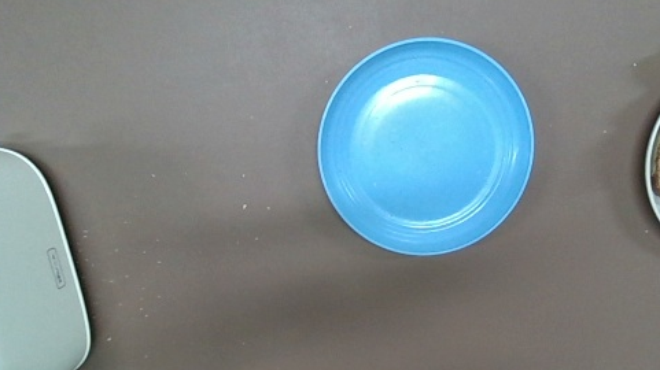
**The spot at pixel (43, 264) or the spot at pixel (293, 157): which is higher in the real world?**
The spot at pixel (43, 264)

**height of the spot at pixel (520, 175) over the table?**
Around 2.0cm

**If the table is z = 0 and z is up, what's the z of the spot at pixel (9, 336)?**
Around 12.8cm

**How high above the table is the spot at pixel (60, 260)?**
Around 3.4cm

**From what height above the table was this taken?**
Around 51.1cm

